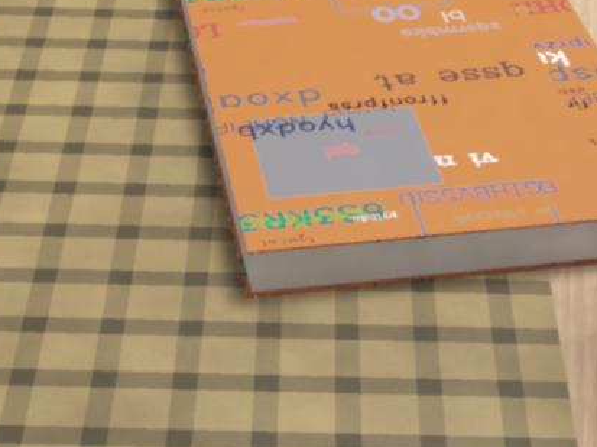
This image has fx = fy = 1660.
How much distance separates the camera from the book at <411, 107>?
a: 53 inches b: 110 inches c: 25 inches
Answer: c
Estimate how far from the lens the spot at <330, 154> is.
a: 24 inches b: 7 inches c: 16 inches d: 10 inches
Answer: a
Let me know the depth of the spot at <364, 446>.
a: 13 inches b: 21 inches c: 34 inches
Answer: b
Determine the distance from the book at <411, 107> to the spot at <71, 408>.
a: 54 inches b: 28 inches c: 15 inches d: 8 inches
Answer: d
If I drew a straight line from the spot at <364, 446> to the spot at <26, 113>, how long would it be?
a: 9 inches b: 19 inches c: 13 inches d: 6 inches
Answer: a
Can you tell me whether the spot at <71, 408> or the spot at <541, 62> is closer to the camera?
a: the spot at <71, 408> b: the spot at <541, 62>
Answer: a
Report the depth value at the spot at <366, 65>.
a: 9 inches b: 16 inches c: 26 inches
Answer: c
